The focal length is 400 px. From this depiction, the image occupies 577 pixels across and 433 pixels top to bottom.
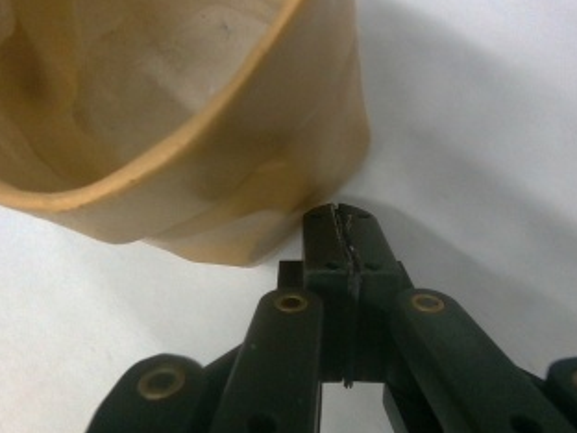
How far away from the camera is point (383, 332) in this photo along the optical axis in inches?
2.96

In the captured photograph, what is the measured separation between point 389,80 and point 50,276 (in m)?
0.125

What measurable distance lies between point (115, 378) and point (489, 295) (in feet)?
0.358

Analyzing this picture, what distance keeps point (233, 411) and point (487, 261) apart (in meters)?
0.081

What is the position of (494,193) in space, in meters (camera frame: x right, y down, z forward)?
(0.055, -0.006, 0.107)

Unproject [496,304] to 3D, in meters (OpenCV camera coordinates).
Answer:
(0.053, 0.022, 0.101)

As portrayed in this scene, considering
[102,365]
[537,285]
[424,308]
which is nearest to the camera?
[424,308]

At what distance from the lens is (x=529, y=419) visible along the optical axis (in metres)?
0.047

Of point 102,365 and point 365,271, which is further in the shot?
point 102,365

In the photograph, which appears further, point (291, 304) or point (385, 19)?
point (385, 19)

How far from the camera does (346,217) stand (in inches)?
4.05

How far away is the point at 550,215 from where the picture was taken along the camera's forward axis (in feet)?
0.335

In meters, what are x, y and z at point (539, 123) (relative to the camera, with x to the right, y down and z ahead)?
(0.068, -0.025, 0.107)

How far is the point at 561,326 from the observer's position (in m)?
0.097

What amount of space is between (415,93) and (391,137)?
0.050 feet

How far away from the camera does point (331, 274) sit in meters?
0.074

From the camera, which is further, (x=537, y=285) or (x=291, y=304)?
(x=537, y=285)

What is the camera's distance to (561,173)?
0.104m

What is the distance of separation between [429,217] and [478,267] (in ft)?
0.058

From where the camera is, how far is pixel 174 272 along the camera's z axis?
12.3 cm

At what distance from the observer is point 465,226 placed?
0.350ft

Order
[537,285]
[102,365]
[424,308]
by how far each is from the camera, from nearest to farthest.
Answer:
[424,308]
[537,285]
[102,365]

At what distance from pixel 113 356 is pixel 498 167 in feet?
0.408
